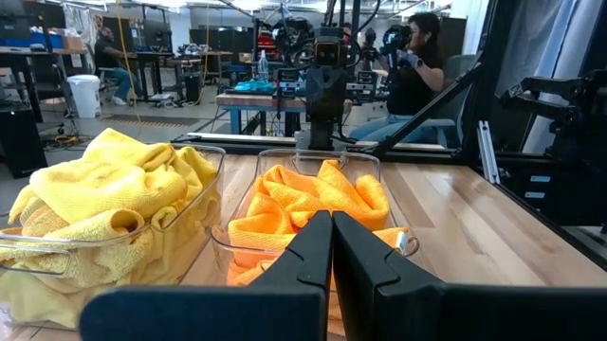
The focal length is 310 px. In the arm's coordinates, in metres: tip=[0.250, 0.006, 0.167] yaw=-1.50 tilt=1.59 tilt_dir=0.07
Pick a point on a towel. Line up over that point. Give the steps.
Towel: pixel (108, 199)
Where the gripper would land: below the image
Gap right in the image ≈ -0.179 m
Gap up in the image ≈ 0.144 m
Image right, in the arm's axes = (cos(yaw), sin(yaw)) = (cos(-1.50), sin(-1.50)) = (0.071, -0.997)
Image up, in the arm's axes = (-sin(yaw), cos(yaw)) = (0.997, 0.071)
Move = gap right × image right + gap up × image up = -0.179 × (0.071, -0.997) + 0.144 × (0.997, 0.071) = (0.131, 0.189) m
Target = tip + move = (0.250, 0.006) + (0.131, 0.189) = (0.381, 0.195) m
Length of the move = √(0.131² + 0.189²) = 0.230 m
Lined up already (within 0.02 m)? 0.230 ≥ 0.02, so no
